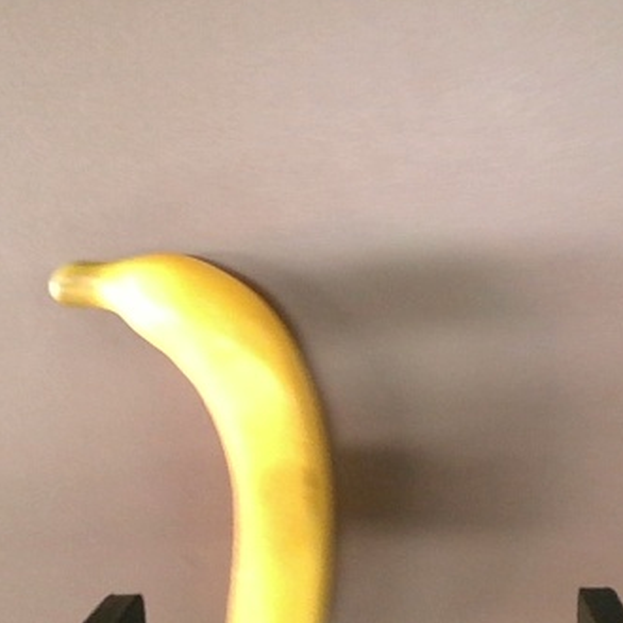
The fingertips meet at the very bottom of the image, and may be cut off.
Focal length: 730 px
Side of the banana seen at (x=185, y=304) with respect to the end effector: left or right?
Left
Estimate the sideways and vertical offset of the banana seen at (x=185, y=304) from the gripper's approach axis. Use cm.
7.3 centimeters to the left and 6.2 centimeters up
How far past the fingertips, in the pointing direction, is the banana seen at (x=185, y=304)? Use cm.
10.9 centimeters
